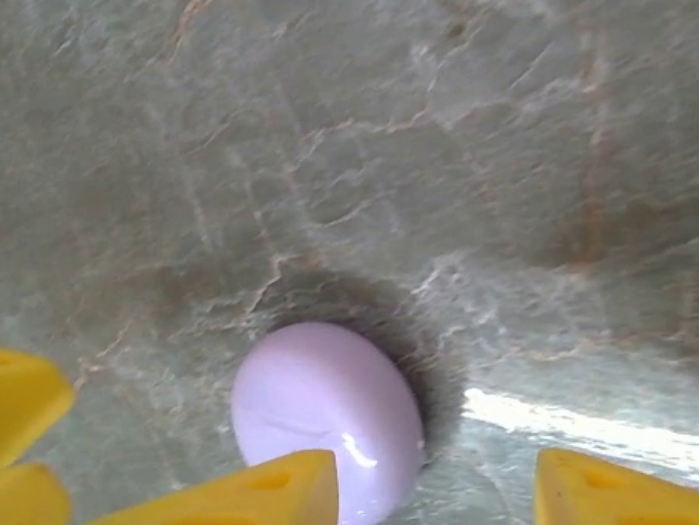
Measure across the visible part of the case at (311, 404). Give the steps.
Actual size ≈ 4.8 cm
Edge pixels: (244, 357), (416, 479)
Size in the image = √((416 − 244)² + (479 − 357)²) = 211 px
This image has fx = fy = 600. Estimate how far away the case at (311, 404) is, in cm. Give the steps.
Distance = focal length × actual size / size in the image = 600 × 4.8 / 211 = 13.6 cm
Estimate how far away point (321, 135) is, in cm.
13.4
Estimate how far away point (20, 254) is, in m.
0.208
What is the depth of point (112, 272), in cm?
18.4
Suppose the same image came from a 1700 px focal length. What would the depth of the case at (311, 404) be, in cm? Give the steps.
Distance = focal length × actual size / size in the image = 1700 × 4.8 / 211 = 38.7 cm
